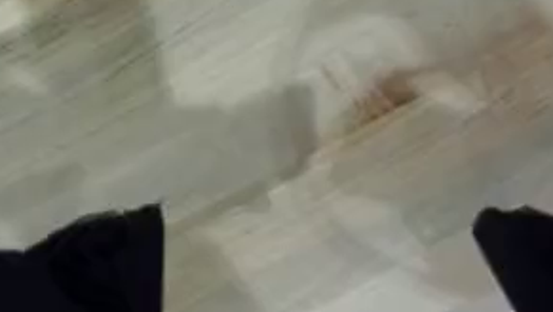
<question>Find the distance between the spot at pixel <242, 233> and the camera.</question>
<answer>40.8 centimeters</answer>
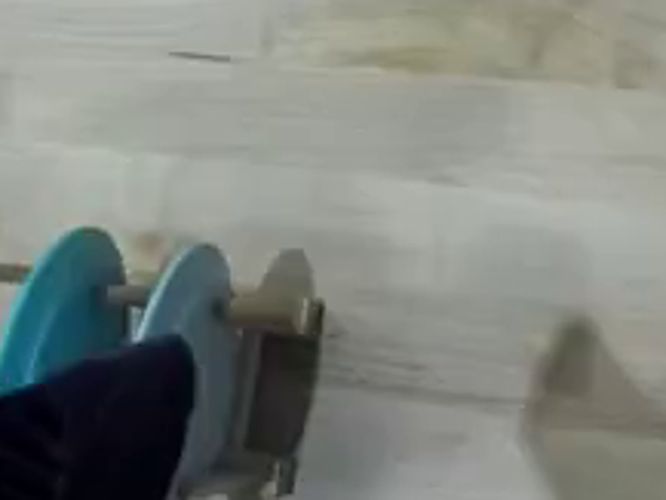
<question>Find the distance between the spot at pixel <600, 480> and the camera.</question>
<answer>43.1 centimeters</answer>
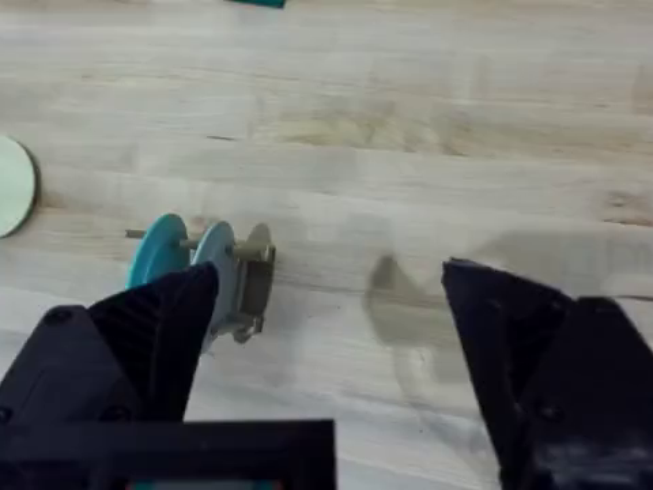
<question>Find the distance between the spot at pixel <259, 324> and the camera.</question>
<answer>47.3 centimeters</answer>
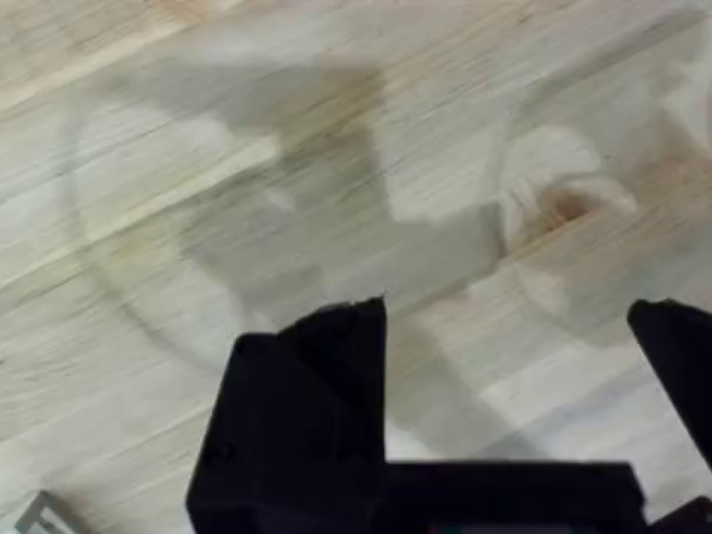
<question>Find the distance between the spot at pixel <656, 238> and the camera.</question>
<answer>41.2 centimeters</answer>
